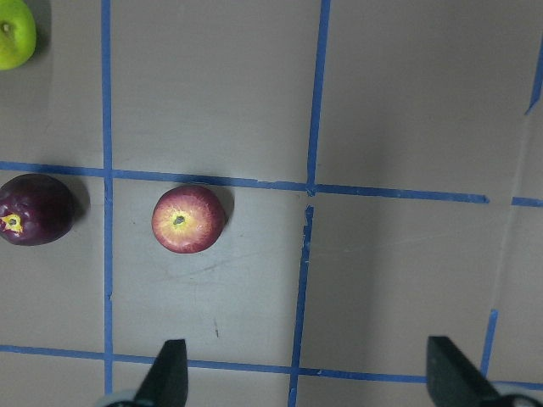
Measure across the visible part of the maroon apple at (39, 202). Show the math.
True span: about 7.9 cm
Edge pixels: (39, 174), (39, 244)
Span in the image = 244 - 174 = 70 px
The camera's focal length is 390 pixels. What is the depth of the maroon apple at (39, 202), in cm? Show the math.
Distance from the camera = focal length * true span / span in the image = 390 * 7.9 / 70 = 44.0 cm
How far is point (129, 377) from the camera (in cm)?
51.0
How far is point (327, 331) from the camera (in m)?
0.493
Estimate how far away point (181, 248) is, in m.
0.413
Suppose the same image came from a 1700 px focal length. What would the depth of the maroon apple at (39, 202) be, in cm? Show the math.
Distance from the camera = focal length * true span / span in the image = 1700 * 7.9 / 70 = 191.9 cm
